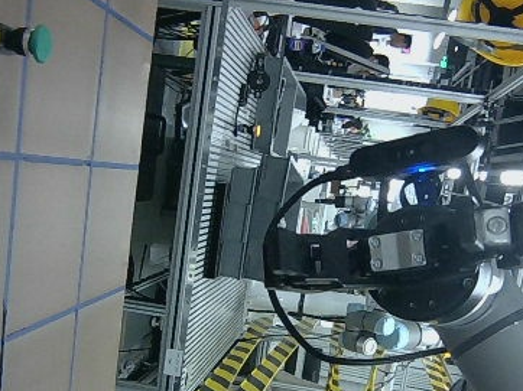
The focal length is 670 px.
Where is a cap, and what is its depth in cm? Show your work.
Location: (41, 38)
Edges: (39, 25), (39, 62)
Size in the image = 62 - 25 = 37 px
Physical size ≈ 4.2 cm
Distance = focal length × physical size / size in the image = 670 × 4.2 / 37 = 76.1 cm
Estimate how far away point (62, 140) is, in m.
1.013
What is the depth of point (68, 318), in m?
1.116
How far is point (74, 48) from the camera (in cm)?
100.2
